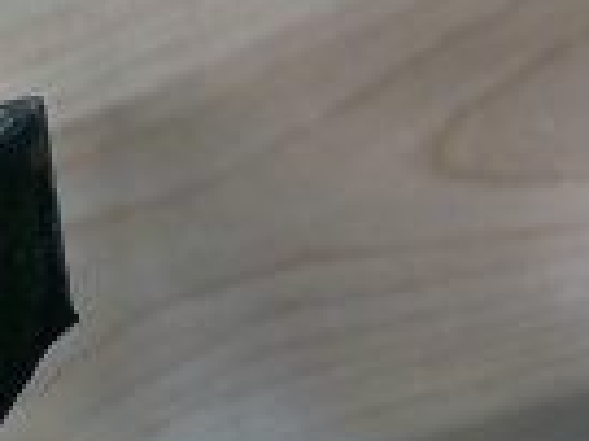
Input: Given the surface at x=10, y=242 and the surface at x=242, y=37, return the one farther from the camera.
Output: the surface at x=242, y=37
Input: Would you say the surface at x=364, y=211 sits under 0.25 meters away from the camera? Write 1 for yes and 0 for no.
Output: 1
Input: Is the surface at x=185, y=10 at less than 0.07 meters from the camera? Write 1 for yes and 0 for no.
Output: 0
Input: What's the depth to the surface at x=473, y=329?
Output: 0.118 meters
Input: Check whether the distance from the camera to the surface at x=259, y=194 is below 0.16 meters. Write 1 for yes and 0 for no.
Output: 1
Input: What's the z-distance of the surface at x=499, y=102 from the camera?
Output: 0.108 meters
